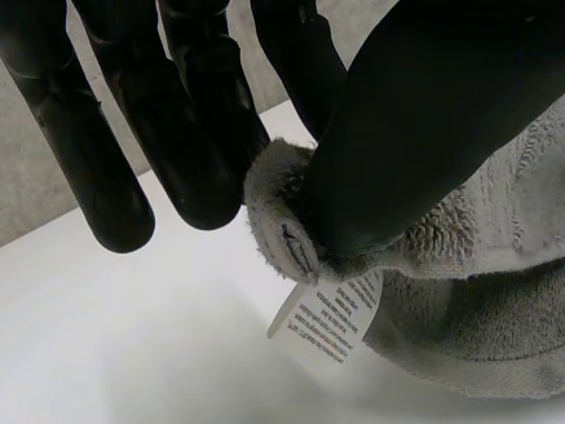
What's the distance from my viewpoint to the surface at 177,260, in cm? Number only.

39.2

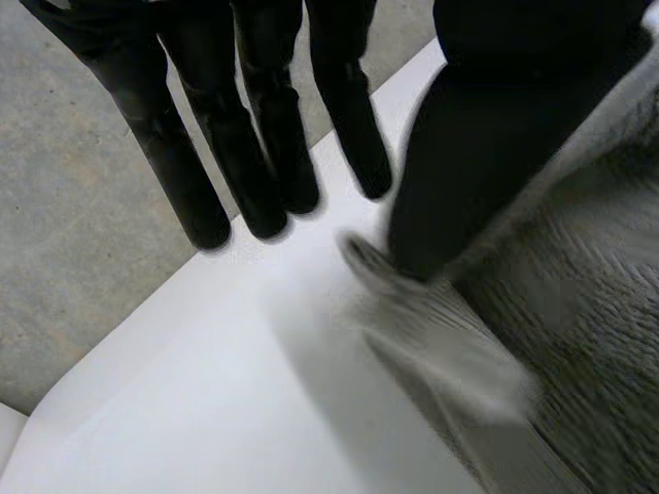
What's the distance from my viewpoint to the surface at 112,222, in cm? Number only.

46.0

